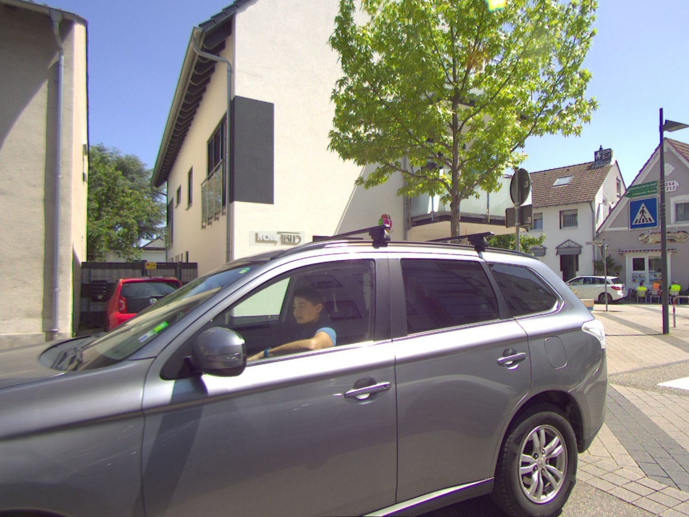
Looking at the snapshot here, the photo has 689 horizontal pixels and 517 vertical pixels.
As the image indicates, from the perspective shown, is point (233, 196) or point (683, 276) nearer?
point (233, 196)

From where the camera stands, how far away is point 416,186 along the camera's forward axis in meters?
7.70

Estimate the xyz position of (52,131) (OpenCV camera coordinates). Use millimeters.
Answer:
(-5295, -2215, 8102)

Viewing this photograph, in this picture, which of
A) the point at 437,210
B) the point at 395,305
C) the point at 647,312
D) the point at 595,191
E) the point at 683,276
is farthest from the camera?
the point at 595,191

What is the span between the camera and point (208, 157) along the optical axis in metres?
13.0

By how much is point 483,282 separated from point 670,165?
2722 centimetres

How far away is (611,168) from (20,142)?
34.0 meters

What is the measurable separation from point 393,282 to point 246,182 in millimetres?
7807

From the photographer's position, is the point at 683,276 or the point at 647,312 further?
the point at 683,276

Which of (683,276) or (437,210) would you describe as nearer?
(437,210)

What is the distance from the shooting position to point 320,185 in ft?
34.6

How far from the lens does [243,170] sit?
974 centimetres

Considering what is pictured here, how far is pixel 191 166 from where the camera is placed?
15.1 meters

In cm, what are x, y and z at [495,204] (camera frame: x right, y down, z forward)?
(405, -139, 1113)

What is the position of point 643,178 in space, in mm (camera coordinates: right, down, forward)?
(18323, -4714, 24879)

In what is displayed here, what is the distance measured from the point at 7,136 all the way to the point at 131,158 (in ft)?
153

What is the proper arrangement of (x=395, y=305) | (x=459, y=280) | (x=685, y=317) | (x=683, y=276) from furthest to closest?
(x=683, y=276), (x=685, y=317), (x=459, y=280), (x=395, y=305)

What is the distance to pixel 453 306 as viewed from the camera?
13.6 feet

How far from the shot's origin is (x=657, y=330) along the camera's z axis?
32.7ft

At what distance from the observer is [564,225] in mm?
28140

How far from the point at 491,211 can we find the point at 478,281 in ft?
24.9

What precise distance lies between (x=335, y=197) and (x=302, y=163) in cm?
115

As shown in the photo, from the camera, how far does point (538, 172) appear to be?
33.3 metres
